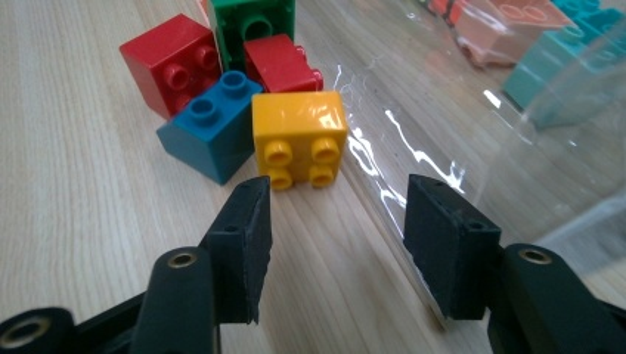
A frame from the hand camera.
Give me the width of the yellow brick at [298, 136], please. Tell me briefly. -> Roughly 3.1 cm.
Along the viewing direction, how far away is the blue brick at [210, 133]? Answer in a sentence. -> It's 10.8 cm away.
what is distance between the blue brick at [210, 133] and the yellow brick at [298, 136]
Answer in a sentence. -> The distance is about 3.0 cm.
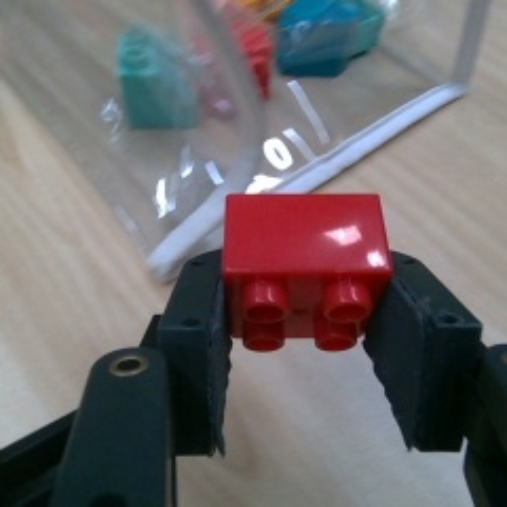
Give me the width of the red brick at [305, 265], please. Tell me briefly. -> Roughly 3.0 cm.
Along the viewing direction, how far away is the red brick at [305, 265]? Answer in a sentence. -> It's 8.0 cm away.
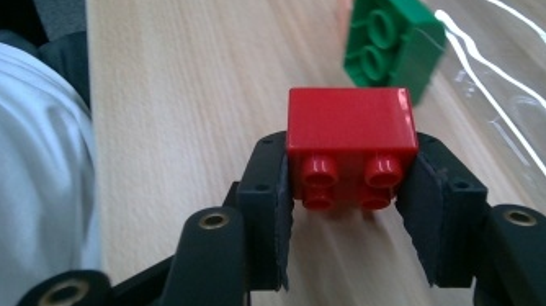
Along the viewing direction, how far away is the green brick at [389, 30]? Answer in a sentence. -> It's 11.3 cm away.
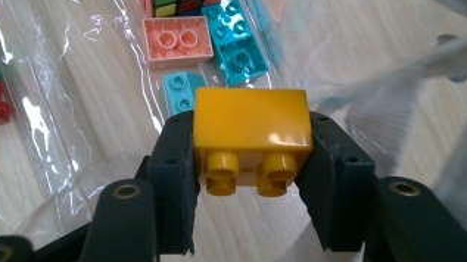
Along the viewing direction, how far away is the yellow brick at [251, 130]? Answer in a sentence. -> It's 8.3 cm away.
